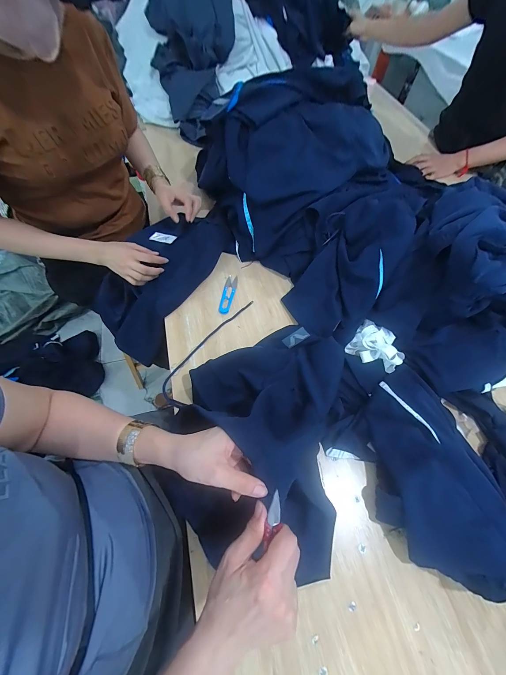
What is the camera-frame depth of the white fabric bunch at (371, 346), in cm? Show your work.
Opposite edges: (355, 334), (403, 363)
Physical size across the view ≈ 12.0 cm
Size in pixels = √((403 − 355)² + (363 − 334)²) = 56 px
Focal length ≈ 260 px
Distance = focal length × physical size / size in pixels = 260 × 12.0 / 56 = 55.7 cm
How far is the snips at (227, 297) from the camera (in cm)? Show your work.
Opposite edges: (235, 276), (223, 314)
Physical size across the view ≈ 10.1 cm
Size in pixels = √((235 − 223)² + (314 − 276)²) = 40 px
Distance = focal length × physical size / size in pixels = 260 × 10.1 / 40 = 65.7 cm
